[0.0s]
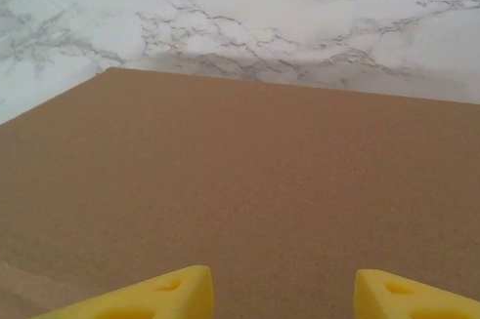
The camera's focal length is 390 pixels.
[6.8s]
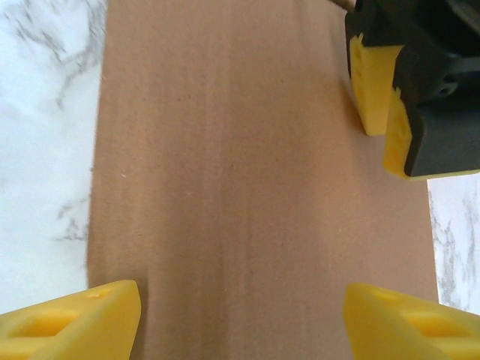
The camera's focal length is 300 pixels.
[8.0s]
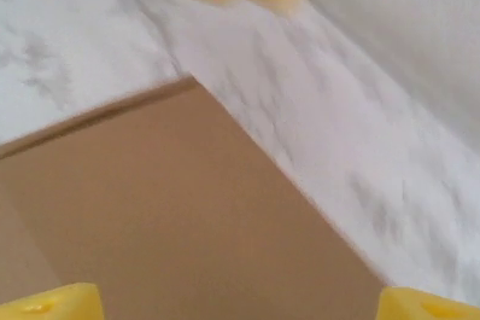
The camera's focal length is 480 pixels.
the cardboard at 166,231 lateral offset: left 45 millimetres
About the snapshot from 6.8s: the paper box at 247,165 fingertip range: 75 millimetres
